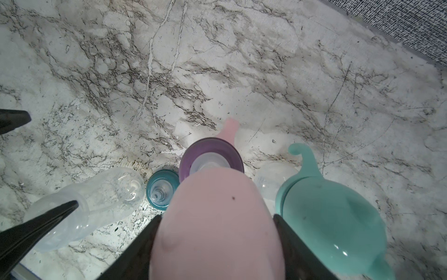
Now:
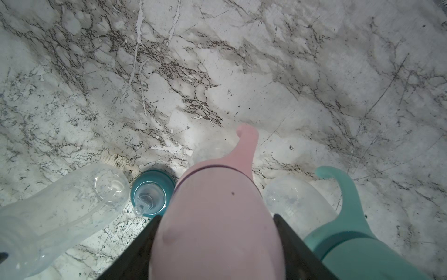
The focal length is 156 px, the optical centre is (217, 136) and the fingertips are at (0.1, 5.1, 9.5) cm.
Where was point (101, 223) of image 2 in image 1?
[121, 222]
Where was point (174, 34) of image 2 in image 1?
[175, 66]
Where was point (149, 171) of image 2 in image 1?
[160, 171]
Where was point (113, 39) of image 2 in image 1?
[131, 74]
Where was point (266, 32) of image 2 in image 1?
[243, 57]
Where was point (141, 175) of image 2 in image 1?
[154, 175]
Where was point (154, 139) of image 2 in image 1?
[163, 145]
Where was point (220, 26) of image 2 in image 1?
[209, 57]
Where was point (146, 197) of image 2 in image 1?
[160, 189]
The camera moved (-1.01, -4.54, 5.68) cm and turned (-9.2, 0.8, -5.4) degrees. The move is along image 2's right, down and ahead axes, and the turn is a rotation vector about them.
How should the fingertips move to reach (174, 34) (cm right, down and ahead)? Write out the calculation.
In image 1: (175, 66)
Lens distortion: small
With the camera's turn undone = (175, 66) rotated by (9.2, -0.8, 5.4) degrees = (177, 29)
Parallax in y = 29 - 34 = -5 px, too small to triangulate
Depth: about 22.7 cm
Right of the camera: about -6.3 cm
Down from the camera: about -13.7 cm
Offset = (right, down, depth) - fingertips = (-6.3, -13.7, 22.7) - (0.1, 5.1, 9.5) = (-6.4, -18.8, 13.2) cm
Between the fingers? no
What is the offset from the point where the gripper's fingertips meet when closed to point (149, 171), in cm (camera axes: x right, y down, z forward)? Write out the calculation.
In image 1: (160, 171)
Lens distortion: small
With the camera's turn undone = (160, 171) rotated by (9.2, -0.8, 5.4) degrees = (157, 140)
Parallax in y = 140 - 171 = -31 px
Pixels from centre = 140 - 136 = 4 px
Depth = (focal length * move down - pixels from centre * move ahead) / parallax = (156 * (-4.54) - 4 * 5.68) / (-31) = (-708.24 - 22.72) / (-31) = -730.96 / (-31) = 23.6 cm
Right of the camera: about -10.3 cm
Down from the camera: about 5.0 cm
Offset = (right, down, depth) - fingertips = (-10.3, 5.0, 23.6) - (0.1, 5.1, 9.5) = (-10.4, -0.1, 14.1) cm
Between the fingers? no
